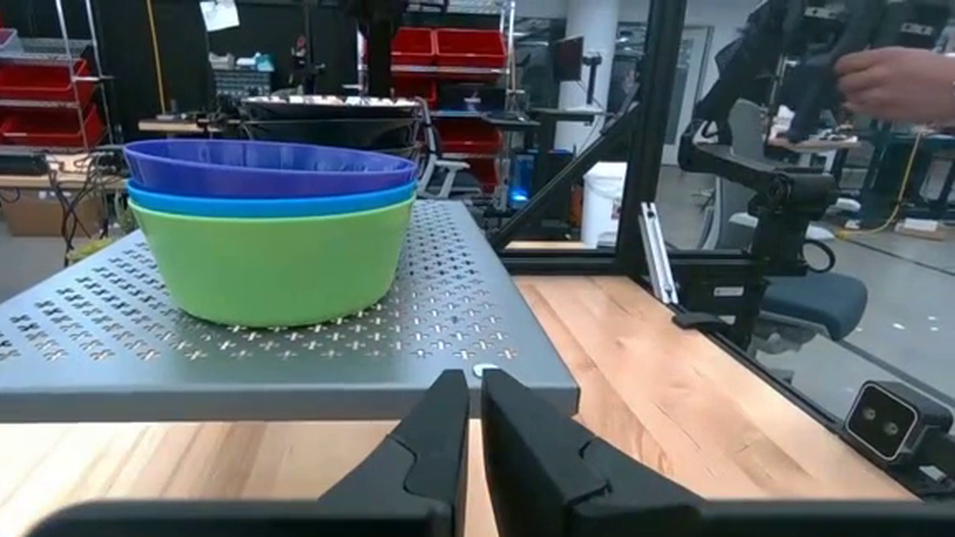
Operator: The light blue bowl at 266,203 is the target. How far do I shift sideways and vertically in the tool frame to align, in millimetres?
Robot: 64 millimetres left / 26 millimetres up
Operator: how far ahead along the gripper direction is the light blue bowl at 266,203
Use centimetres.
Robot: 8.2 centimetres
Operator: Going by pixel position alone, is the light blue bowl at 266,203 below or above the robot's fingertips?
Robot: above
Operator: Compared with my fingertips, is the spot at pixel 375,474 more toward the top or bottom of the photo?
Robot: bottom
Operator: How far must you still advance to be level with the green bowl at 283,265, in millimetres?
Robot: 89 millimetres
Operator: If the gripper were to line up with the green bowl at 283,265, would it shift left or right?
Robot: left
